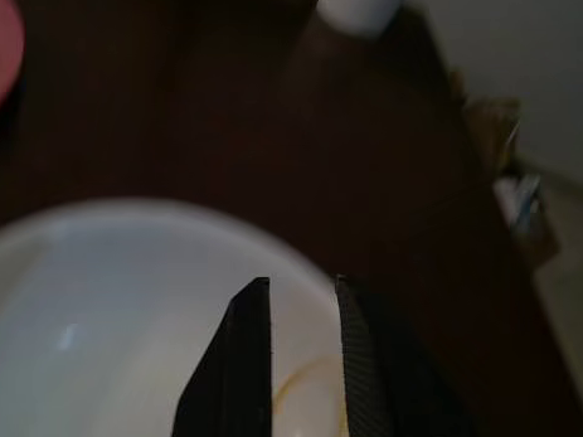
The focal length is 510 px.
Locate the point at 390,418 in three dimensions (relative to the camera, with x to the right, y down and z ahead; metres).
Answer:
(0.014, 0.029, 0.075)

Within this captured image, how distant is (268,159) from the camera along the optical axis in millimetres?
305

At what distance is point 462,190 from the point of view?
385 mm

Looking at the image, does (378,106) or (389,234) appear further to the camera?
(378,106)

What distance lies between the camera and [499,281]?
332mm

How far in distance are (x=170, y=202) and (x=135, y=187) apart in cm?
1.8

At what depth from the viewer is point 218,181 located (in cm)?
27.2

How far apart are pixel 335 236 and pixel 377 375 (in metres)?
0.208

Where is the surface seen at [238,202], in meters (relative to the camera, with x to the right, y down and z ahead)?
(-0.028, -0.008, 0.269)

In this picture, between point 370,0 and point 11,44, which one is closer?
point 11,44

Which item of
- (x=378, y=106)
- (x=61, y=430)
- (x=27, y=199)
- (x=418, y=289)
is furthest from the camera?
(x=378, y=106)

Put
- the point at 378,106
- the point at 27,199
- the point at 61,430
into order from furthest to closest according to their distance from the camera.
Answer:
the point at 378,106, the point at 27,199, the point at 61,430

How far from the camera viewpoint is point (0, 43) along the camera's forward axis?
0.812ft

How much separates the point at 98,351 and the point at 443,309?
19.2cm

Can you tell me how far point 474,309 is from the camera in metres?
0.303

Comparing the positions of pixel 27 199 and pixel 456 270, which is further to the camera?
pixel 456 270

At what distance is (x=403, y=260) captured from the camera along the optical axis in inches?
11.86

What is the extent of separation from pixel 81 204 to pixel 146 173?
0.140 ft

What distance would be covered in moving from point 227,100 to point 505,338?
8.58 inches

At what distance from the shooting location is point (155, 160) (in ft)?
0.855

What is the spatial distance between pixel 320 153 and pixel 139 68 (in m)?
0.124

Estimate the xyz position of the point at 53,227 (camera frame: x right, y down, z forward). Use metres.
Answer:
(-0.086, 0.003, 0.179)

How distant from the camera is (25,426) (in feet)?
0.487
